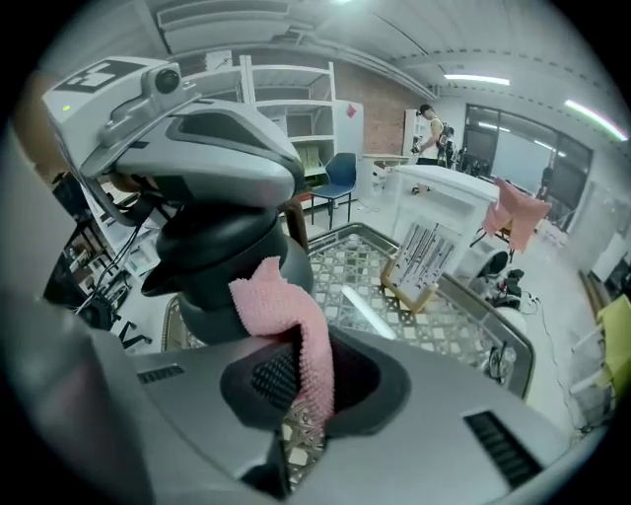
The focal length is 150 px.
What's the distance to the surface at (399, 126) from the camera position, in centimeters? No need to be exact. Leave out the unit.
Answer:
264
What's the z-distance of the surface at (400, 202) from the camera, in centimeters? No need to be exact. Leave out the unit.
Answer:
88
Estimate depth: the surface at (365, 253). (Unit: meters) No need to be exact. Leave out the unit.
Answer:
0.39
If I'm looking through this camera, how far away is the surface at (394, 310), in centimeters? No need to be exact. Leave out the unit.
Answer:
26
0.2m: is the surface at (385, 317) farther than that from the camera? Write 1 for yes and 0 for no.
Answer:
1
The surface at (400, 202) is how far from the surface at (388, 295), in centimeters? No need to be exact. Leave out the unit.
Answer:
83
